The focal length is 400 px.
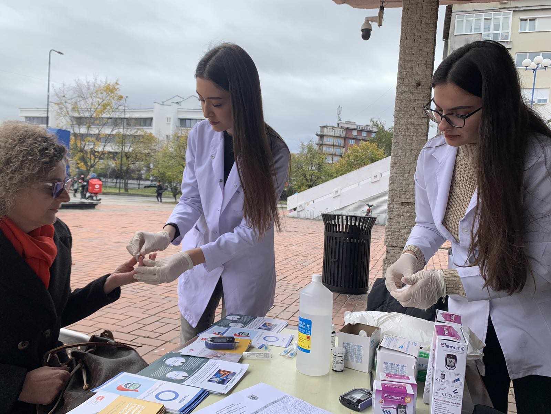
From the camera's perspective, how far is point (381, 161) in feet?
56.8

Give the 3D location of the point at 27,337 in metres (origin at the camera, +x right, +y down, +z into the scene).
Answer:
(-0.94, 0.49, 1.51)

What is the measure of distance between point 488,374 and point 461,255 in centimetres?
44

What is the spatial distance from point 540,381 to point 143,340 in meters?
3.29

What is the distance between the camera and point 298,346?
140 cm

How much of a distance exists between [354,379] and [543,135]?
1.06 metres

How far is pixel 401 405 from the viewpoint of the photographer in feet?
3.51

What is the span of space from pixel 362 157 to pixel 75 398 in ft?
86.6

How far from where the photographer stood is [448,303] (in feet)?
5.47

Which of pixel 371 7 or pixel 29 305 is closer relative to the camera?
pixel 29 305

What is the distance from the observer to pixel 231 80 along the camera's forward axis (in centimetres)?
178

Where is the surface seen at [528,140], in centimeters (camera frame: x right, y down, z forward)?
(86, -23, 136)

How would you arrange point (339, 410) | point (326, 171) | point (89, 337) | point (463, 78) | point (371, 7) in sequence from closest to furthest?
1. point (339, 410)
2. point (463, 78)
3. point (89, 337)
4. point (371, 7)
5. point (326, 171)

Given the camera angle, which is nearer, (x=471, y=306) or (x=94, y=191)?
(x=471, y=306)

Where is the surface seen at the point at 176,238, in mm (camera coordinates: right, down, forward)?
(-517, 166, 2070)

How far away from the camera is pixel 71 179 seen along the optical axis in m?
1.73

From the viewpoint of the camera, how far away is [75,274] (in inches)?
236

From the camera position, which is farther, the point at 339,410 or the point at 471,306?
the point at 471,306

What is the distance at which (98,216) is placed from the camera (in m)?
13.7

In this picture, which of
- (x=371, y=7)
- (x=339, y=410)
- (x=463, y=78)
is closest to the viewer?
(x=339, y=410)

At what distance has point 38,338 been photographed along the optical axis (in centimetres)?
155

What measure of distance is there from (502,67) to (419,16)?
11.4 feet

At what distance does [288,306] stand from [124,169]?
3666cm
